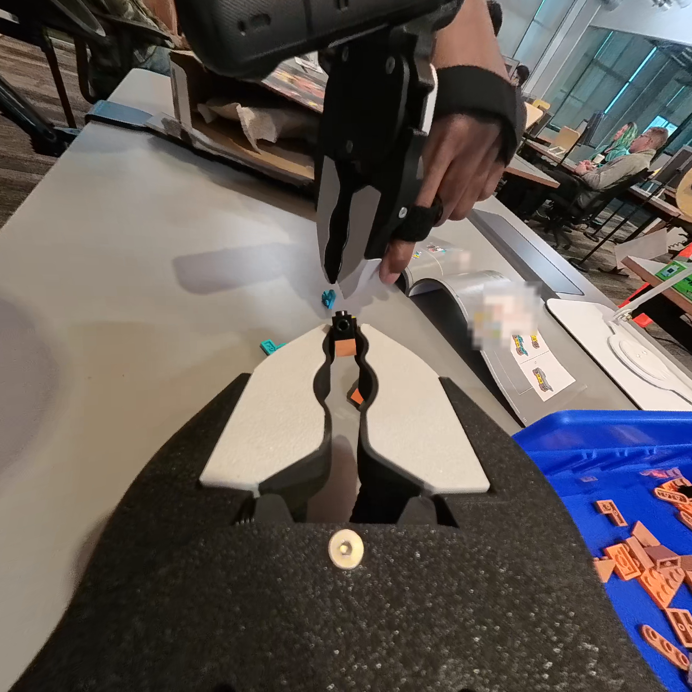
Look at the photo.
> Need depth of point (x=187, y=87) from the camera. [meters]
about 0.379 m
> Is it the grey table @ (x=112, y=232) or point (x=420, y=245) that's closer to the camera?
the grey table @ (x=112, y=232)
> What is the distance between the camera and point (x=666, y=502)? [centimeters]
about 23.0 cm
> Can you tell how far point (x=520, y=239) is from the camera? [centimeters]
about 56.2 cm
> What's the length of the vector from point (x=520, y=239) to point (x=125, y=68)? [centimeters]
about 182.0 cm
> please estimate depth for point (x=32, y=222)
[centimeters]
about 21.9 cm
